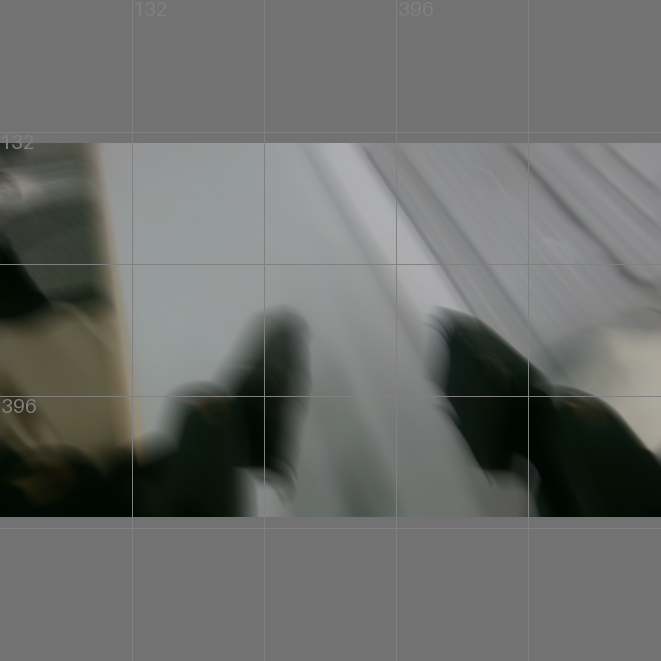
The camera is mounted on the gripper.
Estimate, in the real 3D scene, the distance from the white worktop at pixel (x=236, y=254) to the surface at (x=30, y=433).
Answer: approximately 168 mm
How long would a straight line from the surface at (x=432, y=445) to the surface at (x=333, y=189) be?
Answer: approximately 164 mm
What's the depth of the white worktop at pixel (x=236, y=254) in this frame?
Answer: approximately 202 mm
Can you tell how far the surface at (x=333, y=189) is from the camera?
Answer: approximately 230 mm
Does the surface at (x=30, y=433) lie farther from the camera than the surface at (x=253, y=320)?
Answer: yep
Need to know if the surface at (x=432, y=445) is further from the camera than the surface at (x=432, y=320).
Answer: nope
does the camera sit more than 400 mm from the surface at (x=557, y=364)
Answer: nope
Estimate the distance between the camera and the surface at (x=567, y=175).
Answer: approximately 250 mm
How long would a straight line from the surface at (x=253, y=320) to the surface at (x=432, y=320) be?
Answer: approximately 93 mm
